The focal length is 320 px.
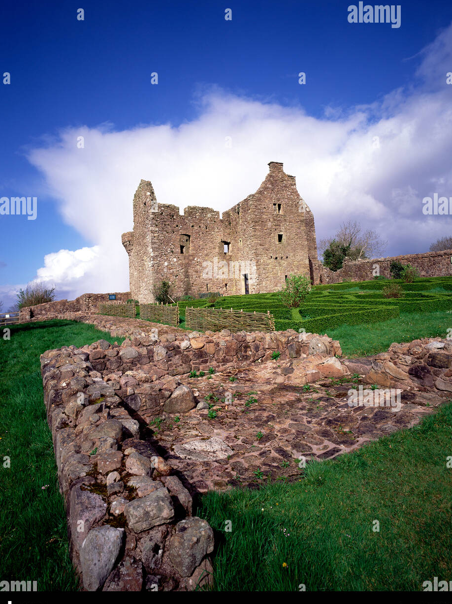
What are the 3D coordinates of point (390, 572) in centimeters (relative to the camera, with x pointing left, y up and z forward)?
(-121, -199, 242)

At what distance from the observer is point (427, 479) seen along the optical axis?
3.51 meters

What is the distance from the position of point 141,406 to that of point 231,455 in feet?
8.04

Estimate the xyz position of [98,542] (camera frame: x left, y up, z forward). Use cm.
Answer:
(81, -153, 210)

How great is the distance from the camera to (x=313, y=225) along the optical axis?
3733 centimetres

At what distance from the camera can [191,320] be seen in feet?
48.8

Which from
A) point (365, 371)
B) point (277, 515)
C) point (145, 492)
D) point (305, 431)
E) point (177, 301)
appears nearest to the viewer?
point (145, 492)

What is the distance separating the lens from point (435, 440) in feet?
14.1

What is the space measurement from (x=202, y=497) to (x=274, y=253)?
28226 millimetres

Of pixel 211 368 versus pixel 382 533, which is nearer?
pixel 382 533

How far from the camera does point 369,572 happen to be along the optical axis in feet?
7.96

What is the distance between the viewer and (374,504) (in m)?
3.20

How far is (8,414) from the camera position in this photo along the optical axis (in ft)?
19.7

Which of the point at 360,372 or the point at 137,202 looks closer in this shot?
the point at 360,372

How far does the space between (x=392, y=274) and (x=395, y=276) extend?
2.39 ft

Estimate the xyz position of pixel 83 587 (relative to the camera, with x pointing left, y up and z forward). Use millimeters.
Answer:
(910, -1821, 2119)

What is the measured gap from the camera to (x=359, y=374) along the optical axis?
7.40 metres

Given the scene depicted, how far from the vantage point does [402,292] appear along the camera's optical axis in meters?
19.0

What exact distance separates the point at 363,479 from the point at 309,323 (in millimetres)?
9104

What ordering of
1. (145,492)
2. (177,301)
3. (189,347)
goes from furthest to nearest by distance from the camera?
(177,301) > (189,347) > (145,492)

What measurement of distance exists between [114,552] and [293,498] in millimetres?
1972

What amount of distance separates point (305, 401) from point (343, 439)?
1.61 m

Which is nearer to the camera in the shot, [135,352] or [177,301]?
[135,352]
